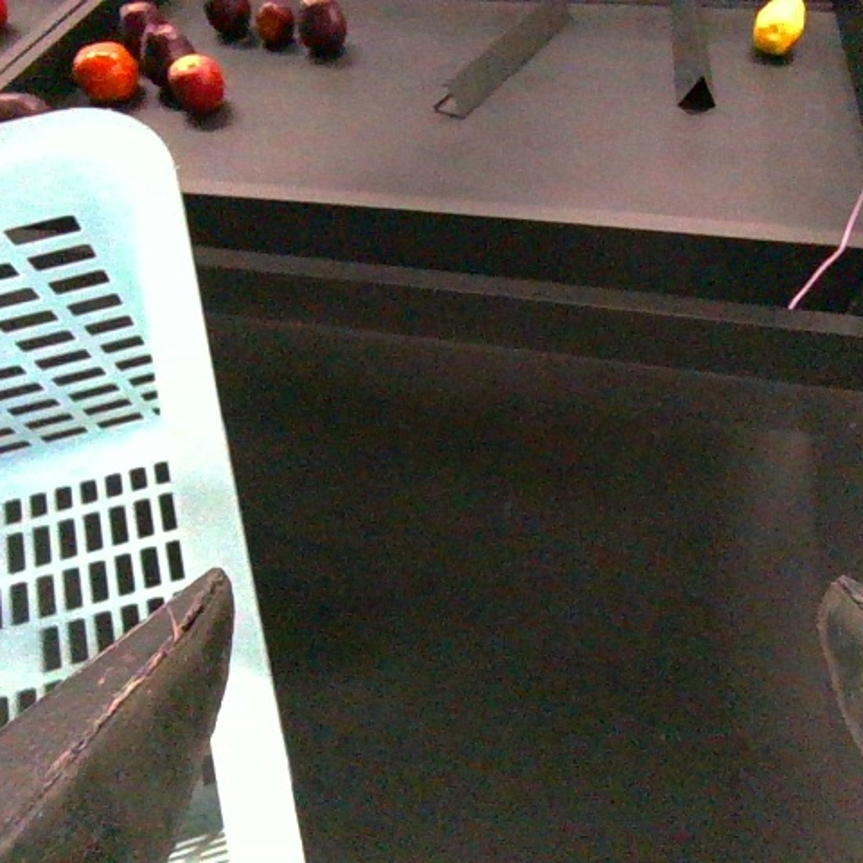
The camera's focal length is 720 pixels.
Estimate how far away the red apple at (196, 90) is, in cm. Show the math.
True span ≈ 7.9 cm
Edges: (196, 54), (196, 114)
Apparent span = 114 - 54 = 60 px
Distance from the camera = focal length × true span / apparent span = 720 × 7.9 / 60 = 94.8 cm
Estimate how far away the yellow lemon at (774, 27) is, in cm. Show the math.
True span ≈ 6.5 cm
Edges: (754, 27), (802, 27)
Apparent span = 802 - 754 = 48 px
Distance from the camera = focal length × true span / apparent span = 720 × 6.5 / 48 = 97.5 cm
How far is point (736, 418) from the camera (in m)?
0.658
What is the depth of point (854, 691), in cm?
9.1
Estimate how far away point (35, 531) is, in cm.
37.6
